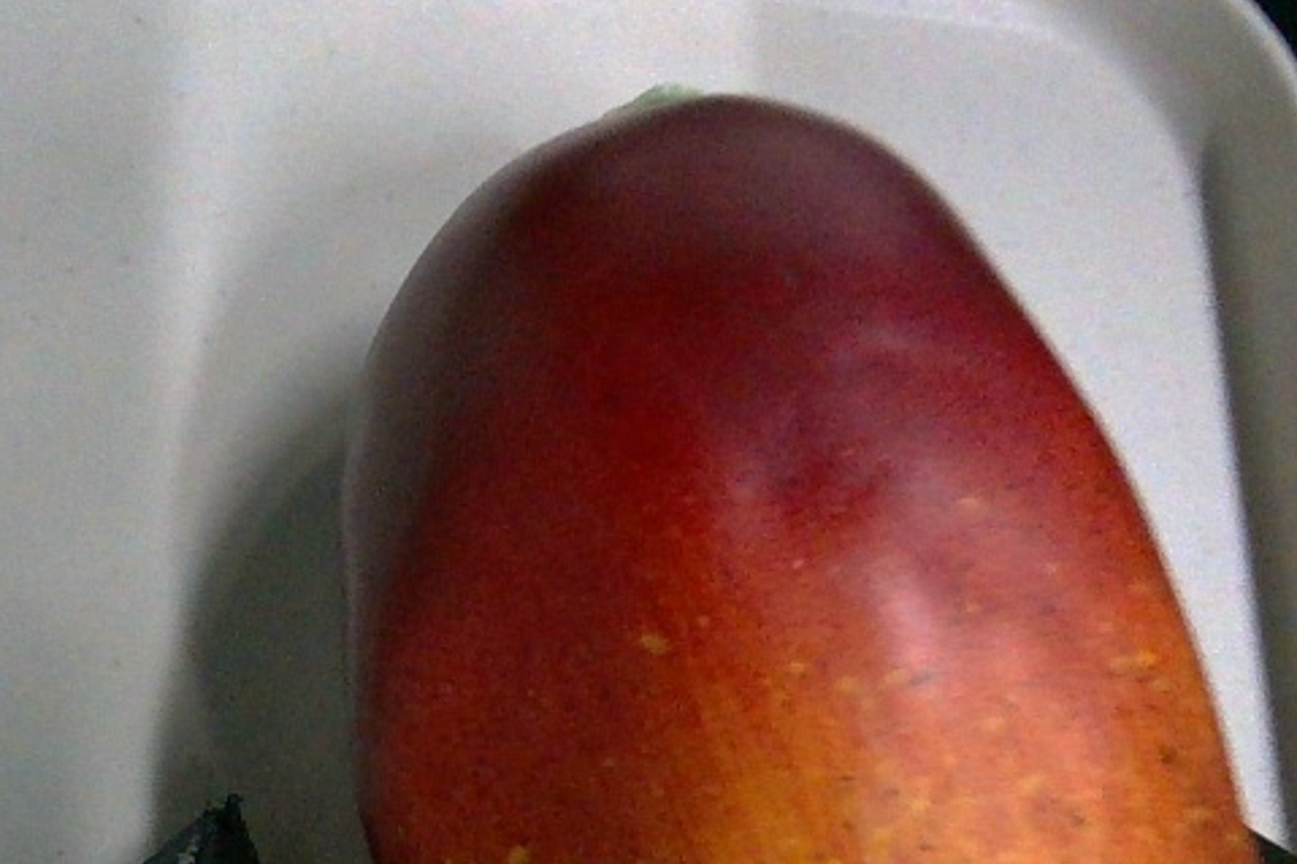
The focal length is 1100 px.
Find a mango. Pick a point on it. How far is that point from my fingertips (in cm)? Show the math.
Where the fingertips would meet: pixel (684, 820), depth ≈ 10.0 cm
Mango: pixel (808, 686), depth ≈ 5.9 cm
Ahead = object depth − fingertip depth = 5.9 − 10.0 = -4.1 cm
Right of the fingertips ≈ 0.3 cm
Down from the fingertips ≈ -1.6 cm
Distance = √(ahead² + right² + down²) = √((-4.1)² + 0.3² + (-1.6)²) = 4.4 cm
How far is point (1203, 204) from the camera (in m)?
0.133
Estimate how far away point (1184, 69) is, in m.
0.132
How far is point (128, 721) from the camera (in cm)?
10.3
